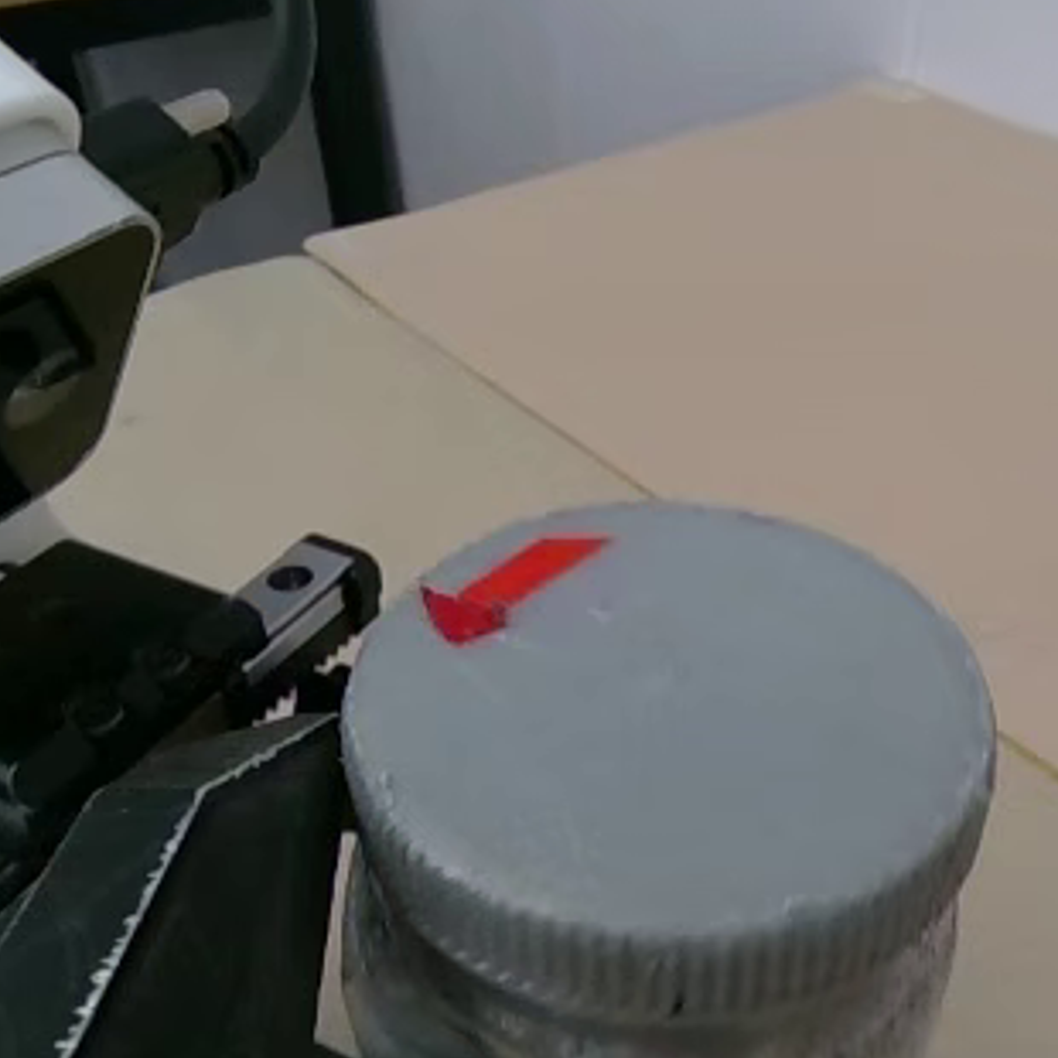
Q1. Picture-wise, does getting the red strip to the grey lid require moving it down or up?
A1. down

Q2. is the grey lid more than 0.11 meters across
Yes or no?
A2. no

Q3. Horizontally in the photo, is the path from the red strip to the grey lid to the right or to the left?
A3. right

